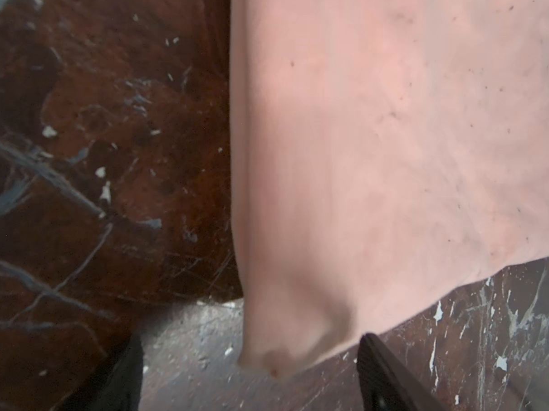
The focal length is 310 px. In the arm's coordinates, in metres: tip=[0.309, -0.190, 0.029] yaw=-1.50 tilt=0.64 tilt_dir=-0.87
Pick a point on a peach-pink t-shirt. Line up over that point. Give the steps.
Peach-pink t-shirt: pixel (405, 96)
Where the gripper would land: (219, 322)
Gap right in the image ≈ 0.070 m
Gap up in the image ≈ 0.078 m
Image right, in the arm's axes = (cos(yaw), sin(yaw)) = (cos(-1.50), sin(-1.50)) = (0.071, -0.997)
Image up, in the arm's axes = (-sin(yaw), cos(yaw)) = (0.997, 0.071)
Move = gap right × image right + gap up × image up = 0.070 × (0.071, -0.997) + 0.078 × (0.997, 0.071) = (0.083, -0.064) m
New position = tip + move = (0.309, -0.190) + (0.083, -0.064) = (0.392, -0.254) m
Length of the move = √(0.083² + (-0.064)²) = 0.105 m
Lined up before the move (within 0.02 m)? 0.105 ≥ 0.02, so no
